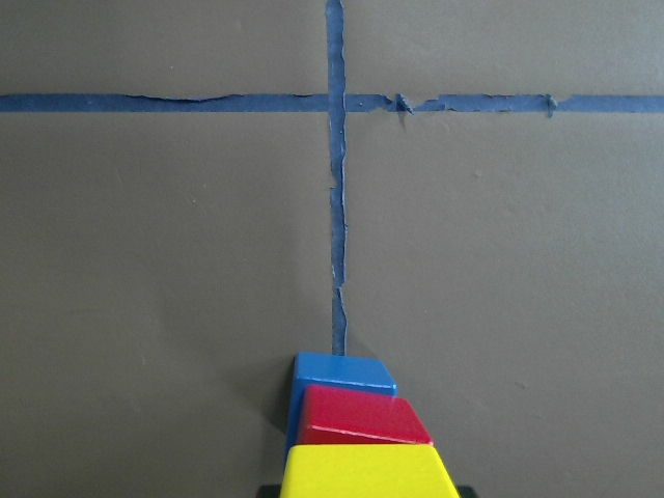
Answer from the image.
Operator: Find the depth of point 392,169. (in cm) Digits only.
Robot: 27.6
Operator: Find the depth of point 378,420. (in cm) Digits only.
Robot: 19.6
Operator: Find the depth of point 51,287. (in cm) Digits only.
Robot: 26.4
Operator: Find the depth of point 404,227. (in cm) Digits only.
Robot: 27.8
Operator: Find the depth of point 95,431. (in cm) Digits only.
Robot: 26.8
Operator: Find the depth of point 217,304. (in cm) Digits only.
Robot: 27.1
